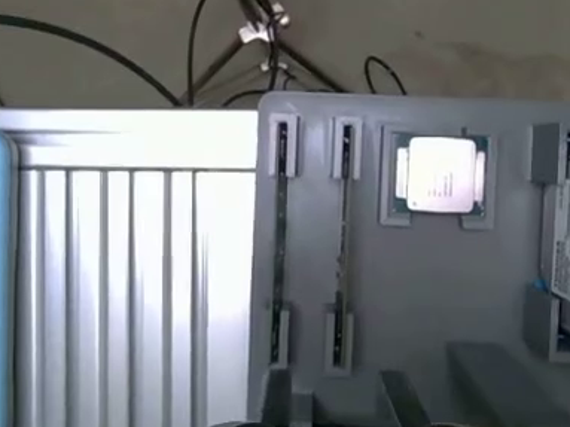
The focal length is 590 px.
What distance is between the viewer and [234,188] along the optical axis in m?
0.36

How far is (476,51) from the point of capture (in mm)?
1164

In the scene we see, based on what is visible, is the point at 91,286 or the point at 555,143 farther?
the point at 91,286

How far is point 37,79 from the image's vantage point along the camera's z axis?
1.20 metres

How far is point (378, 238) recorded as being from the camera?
348mm

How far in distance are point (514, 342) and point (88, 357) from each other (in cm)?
25.7

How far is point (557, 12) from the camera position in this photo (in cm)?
115.3

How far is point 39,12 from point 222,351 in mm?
1074

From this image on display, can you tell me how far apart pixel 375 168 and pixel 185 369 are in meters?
0.17

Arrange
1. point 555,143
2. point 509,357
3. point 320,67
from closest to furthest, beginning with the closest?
point 555,143
point 509,357
point 320,67

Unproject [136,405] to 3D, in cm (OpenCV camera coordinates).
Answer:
(-9.2, 11.8, 36.9)

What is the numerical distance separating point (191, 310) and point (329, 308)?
0.278 feet

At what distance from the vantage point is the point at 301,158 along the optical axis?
1.133 feet

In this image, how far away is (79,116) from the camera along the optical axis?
0.36 meters

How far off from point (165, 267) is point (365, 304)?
0.402ft

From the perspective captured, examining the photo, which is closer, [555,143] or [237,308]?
[555,143]

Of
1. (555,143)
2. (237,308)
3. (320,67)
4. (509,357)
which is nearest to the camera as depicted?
(555,143)

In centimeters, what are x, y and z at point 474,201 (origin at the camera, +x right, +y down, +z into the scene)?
(10.7, -0.7, 33.3)

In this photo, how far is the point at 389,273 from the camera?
35.0cm

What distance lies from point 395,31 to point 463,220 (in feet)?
3.01

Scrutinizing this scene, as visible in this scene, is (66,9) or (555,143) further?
(66,9)

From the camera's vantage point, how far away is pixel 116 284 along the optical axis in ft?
1.19

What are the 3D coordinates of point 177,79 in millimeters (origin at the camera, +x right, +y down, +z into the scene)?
(-220, -275, 1187)
